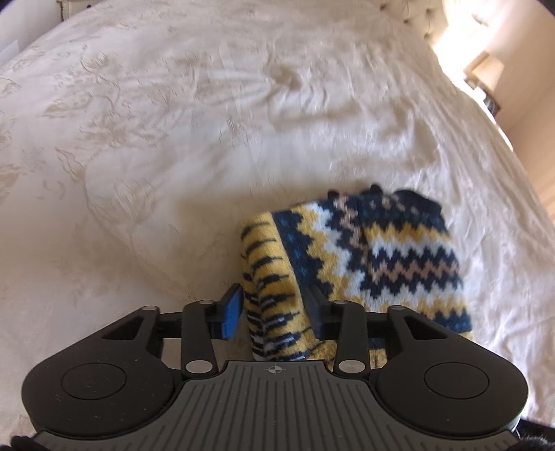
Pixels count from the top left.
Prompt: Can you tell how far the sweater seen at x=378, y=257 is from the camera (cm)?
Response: 19.8 centimeters

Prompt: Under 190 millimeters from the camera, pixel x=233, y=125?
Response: no

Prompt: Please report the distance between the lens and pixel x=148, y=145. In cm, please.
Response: 20.8 centimeters

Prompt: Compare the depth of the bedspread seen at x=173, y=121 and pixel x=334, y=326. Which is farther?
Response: the bedspread seen at x=173, y=121

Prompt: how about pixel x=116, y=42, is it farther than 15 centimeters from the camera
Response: yes

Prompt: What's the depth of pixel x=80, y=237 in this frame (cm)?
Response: 15.2 centimeters

